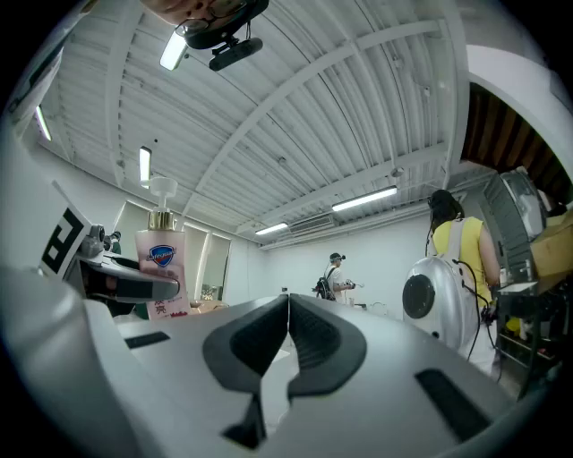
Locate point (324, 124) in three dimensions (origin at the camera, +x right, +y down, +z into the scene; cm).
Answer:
(46.3, -134.8, 146.5)

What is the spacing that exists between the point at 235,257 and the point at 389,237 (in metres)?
4.76

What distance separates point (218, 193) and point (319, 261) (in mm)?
3305

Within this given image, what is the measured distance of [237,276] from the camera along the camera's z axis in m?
4.48

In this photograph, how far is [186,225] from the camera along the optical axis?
3644mm

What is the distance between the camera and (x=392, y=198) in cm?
260.8

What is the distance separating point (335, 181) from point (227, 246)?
4.03 m

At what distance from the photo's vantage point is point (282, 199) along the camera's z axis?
301.5cm

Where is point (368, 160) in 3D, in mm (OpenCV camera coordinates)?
(1294, -1111, 1875)

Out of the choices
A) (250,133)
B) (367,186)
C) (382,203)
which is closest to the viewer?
(250,133)

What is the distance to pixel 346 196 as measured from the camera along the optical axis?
9.029 ft

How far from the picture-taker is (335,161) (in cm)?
200.5

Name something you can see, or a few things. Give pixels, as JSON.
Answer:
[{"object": "bottle", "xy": [162, 269]}]

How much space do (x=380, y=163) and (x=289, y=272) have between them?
4.01 meters

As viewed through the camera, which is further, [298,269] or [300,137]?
[298,269]

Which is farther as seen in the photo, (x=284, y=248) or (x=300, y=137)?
(x=284, y=248)

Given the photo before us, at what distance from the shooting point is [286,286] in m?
4.41

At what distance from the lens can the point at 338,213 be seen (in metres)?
3.40
